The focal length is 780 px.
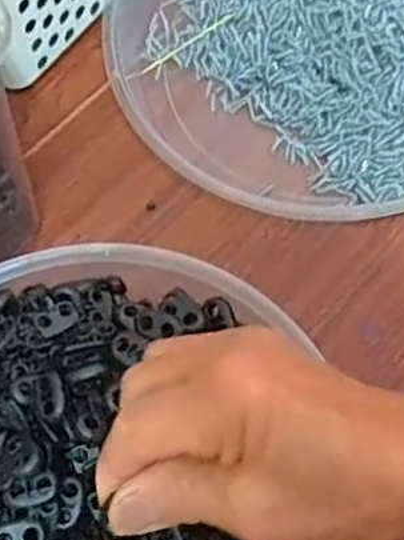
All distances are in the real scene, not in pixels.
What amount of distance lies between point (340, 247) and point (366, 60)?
0.323 feet

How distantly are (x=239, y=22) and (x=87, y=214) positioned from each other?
13.7cm

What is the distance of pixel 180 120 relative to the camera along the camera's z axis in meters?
0.431

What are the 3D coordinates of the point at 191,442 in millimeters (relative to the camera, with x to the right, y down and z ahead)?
(-3, 52, 233)

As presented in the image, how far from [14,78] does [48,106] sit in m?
0.024

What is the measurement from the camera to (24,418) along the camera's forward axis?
0.312m

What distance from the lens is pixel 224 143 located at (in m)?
0.423

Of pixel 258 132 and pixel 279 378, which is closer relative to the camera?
pixel 279 378

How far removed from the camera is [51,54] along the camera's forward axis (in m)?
0.441

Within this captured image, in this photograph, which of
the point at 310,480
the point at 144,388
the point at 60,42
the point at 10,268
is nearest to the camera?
the point at 310,480

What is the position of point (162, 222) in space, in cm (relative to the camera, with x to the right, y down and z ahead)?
(-2.1, -2.5, 40.5)

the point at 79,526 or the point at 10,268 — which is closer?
the point at 79,526

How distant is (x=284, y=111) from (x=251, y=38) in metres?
0.048

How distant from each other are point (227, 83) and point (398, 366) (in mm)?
183

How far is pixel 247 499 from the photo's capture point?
22.9 centimetres

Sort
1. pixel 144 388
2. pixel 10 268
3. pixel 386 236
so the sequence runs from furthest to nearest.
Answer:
pixel 386 236
pixel 10 268
pixel 144 388

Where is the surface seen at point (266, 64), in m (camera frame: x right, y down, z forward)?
(0.035, -0.111, 0.425)

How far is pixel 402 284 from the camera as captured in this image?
0.383 meters

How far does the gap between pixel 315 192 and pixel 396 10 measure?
4.13 inches

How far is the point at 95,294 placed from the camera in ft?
1.141

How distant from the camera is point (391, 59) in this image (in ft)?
1.313

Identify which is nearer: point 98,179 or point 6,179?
point 6,179

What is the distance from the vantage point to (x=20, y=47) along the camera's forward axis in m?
0.423
